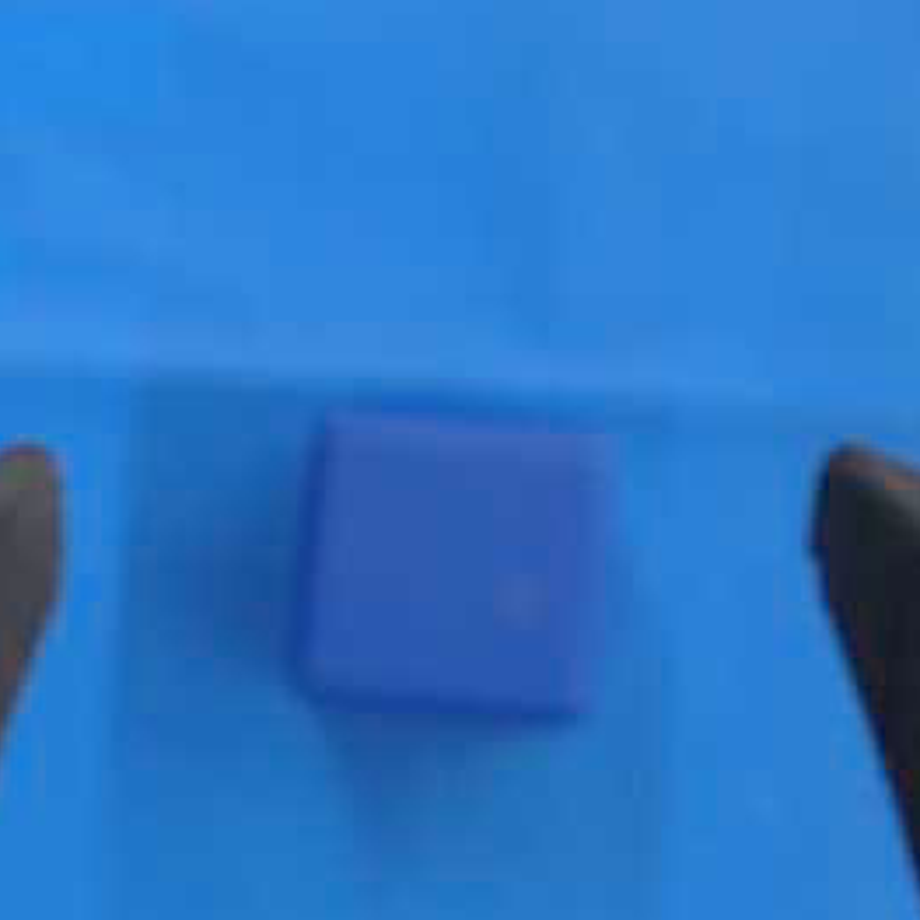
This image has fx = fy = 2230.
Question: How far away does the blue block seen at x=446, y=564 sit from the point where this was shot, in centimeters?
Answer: 28.9 cm

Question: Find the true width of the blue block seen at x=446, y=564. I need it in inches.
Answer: 1.6 in

